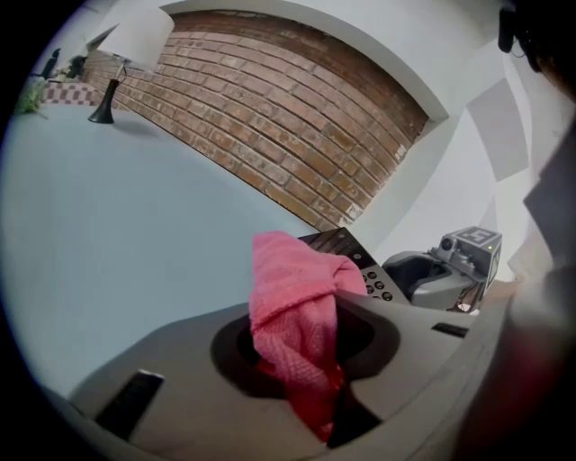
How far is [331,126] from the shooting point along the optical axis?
1.307 feet

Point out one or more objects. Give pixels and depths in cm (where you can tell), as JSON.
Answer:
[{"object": "cloth", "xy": [292, 306]}, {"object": "round buttons", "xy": [385, 294], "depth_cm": 10.4}]

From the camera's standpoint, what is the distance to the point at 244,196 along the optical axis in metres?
0.37

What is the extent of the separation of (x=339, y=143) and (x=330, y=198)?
20.1cm

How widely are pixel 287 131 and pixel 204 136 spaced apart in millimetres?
323

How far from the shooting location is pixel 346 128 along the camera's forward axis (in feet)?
1.30

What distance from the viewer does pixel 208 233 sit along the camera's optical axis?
180 mm

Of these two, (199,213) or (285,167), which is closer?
(199,213)

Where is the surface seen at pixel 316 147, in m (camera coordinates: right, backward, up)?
(0.077, -0.426, 0.276)

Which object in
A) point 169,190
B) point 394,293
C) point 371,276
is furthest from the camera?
point 169,190

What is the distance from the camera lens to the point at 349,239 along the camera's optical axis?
0.16 meters

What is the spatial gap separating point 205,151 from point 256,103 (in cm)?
26.0

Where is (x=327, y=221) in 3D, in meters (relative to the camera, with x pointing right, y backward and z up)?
(0.130, -0.519, 0.019)

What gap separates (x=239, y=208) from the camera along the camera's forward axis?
0.30m

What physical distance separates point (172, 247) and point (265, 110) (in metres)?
0.50

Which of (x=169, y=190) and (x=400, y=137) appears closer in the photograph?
(x=169, y=190)

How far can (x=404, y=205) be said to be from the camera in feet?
1.08

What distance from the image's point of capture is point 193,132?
400 millimetres
